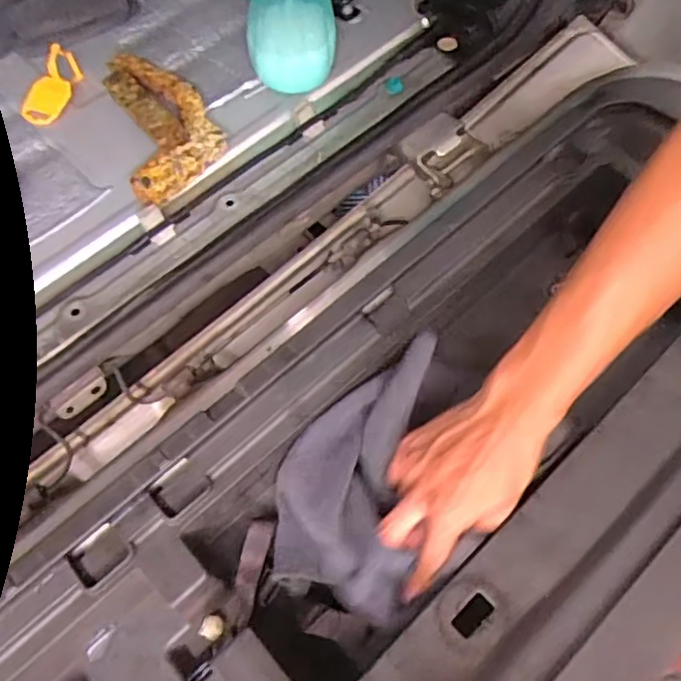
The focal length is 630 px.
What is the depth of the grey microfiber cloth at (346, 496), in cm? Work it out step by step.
Opposite edges: (416, 337), (386, 626)
True size ≈ 22.4 cm
Size in the image = √((416 − 386)² + (626 − 337)²) = 291 px
Distance = focal length × true size ÷ size in the image = 630 × 22.4 ÷ 291 = 48.5 cm
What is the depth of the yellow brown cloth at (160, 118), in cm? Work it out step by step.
Opposite edges: (122, 53), (163, 207)
True size ≈ 15.7 cm
Size in the image = √((163 − 122)² + (207 − 53)²) = 159 px
Distance = focal length × true size ÷ size in the image = 630 × 15.7 ÷ 159 = 62.2 cm
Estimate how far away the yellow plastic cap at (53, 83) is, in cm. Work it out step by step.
Opposite edges: (71, 52), (35, 126)
True size ≈ 8.6 cm
Size in the image = √((71 − 35)² + (126 − 52)²) = 82 px
Distance = focal length × true size ÷ size in the image = 630 × 8.6 ÷ 82 = 66.1 cm
